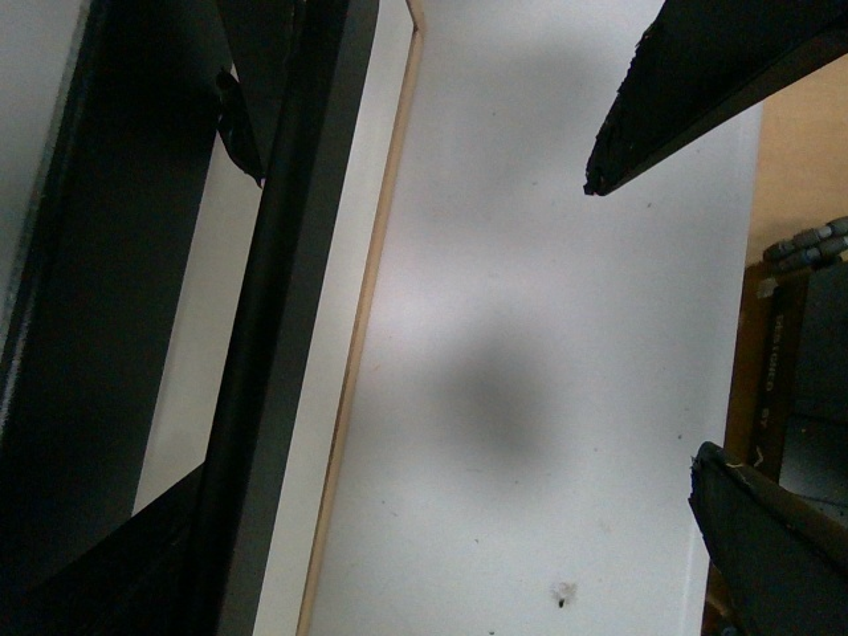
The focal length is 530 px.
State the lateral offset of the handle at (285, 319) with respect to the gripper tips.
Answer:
2.7 centimeters left
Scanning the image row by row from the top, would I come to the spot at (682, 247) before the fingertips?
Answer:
yes
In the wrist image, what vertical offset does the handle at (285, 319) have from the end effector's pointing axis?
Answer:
3.6 centimeters up
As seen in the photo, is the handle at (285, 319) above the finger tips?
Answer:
yes
